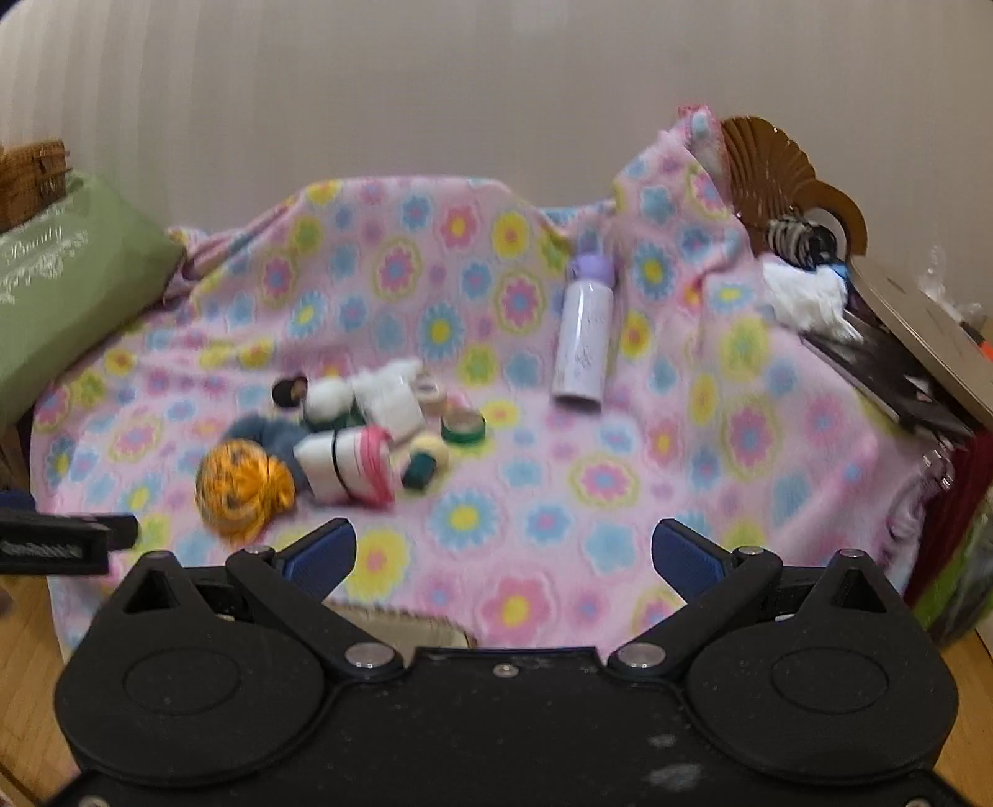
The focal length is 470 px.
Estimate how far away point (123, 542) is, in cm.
29.8
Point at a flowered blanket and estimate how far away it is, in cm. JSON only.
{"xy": [722, 427], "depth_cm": 37.6}
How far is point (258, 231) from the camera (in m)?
0.571
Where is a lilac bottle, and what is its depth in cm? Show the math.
Position in the image: (588, 309)
Edge pixels: (561, 323), (610, 329)
Size in pixels = sqrt((610 - 561)**2 + (329 - 323)**2) = 49 px
Physical size ~ 6.1 cm
Depth = focal length * physical size / size in pixels = 470 * 6.1 / 49 = 58.5 cm
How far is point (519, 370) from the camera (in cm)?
58.6
